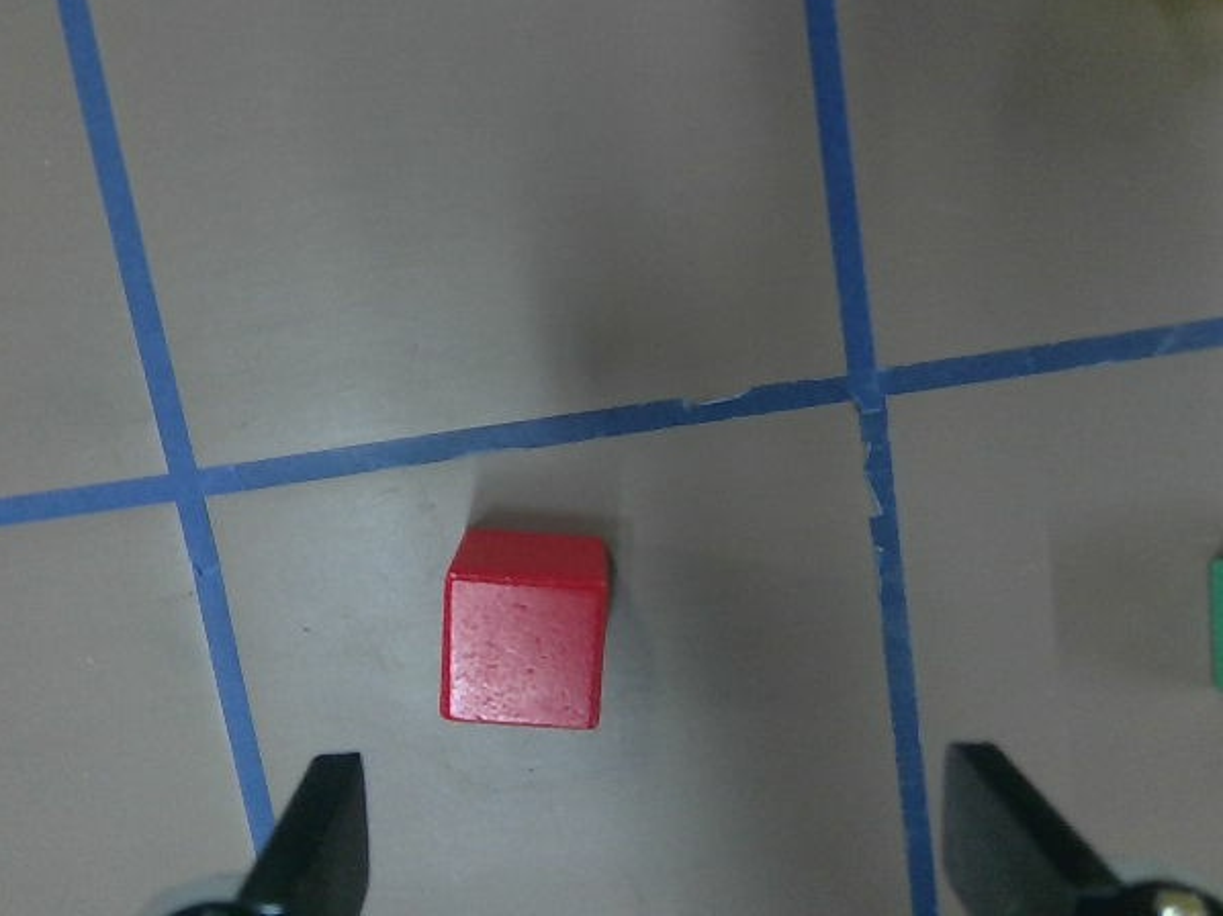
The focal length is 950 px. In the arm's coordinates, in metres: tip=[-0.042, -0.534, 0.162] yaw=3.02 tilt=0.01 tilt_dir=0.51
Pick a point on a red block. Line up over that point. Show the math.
Red block: at (524, 593)
Going straight down, the gripper lands at: (616, 532)
Offset right in the picture ≈ -0.028 m
Offset up in the picture ≈ -0.006 m
Picture right, in the arm's axes = (cos(yaw), sin(yaw)) = (cos(3.02), sin(3.02)) = (-0.993, 0.121)
Picture up, in the arm's axes = (-sin(yaw), cos(yaw)) = (-0.121, -0.993)
Move = offset right × picture right + offset up × picture up = -0.028 × (-0.993, 0.121) + (-0.006) × (-0.121, -0.993) = (0.029, 0.003) m
New position = tip + move = (-0.042, -0.534) + (0.029, 0.003) = (-0.013, -0.531) m
Distance to move = √(0.029² + 0.003²) = 0.029 m
Lined up before the move (within 0.02 m)? 0.029 ≥ 0.02, so no
